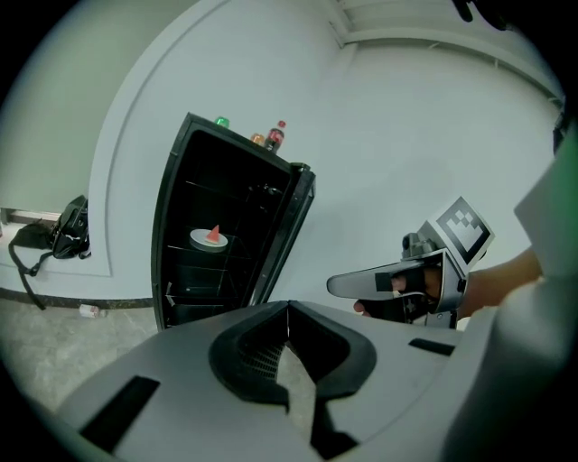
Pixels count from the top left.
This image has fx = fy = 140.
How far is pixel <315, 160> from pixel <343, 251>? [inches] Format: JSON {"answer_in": 26}
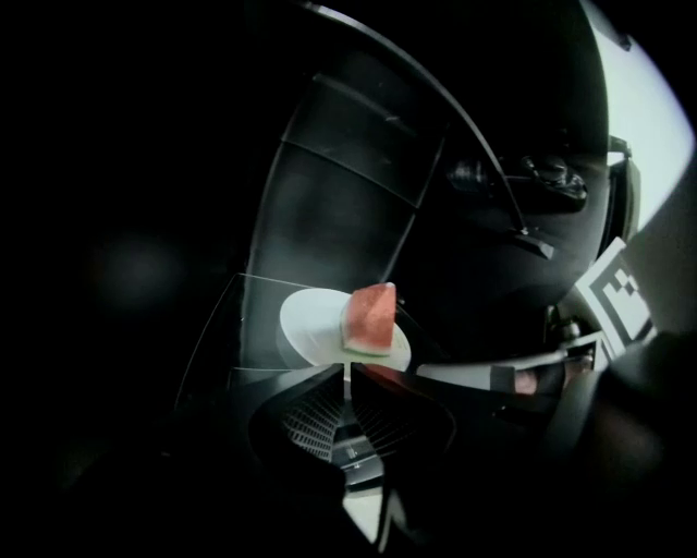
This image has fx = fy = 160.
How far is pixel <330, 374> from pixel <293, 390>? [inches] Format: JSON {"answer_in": 1}
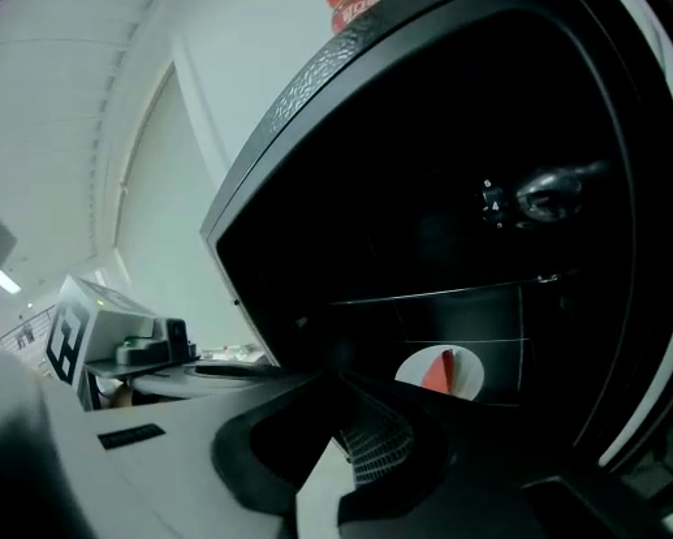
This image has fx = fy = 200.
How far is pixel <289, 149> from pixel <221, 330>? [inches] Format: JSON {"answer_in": 61}
